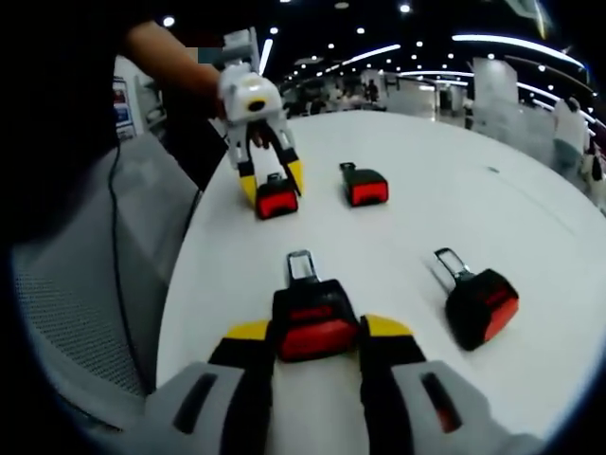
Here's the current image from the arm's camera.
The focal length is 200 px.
In this image, the depth of pixel (234, 117) is roughly 21.5 centimetres.
As the crow flies, pixel (234, 117) to pixel (355, 242) is 21.4 centimetres.
The nearer to the camera, of pixel (432, 322) and pixel (355, 242), is pixel (432, 322).
In the comparison between pixel (470, 292) and pixel (275, 145), the closer to the camera is pixel (470, 292).
The camera's distance to pixel (428, 104) is greater than its distance to pixel (262, 90) by 369.9 centimetres.
Going straight from pixel (428, 104) to pixel (470, 292) covers 605.8 centimetres.
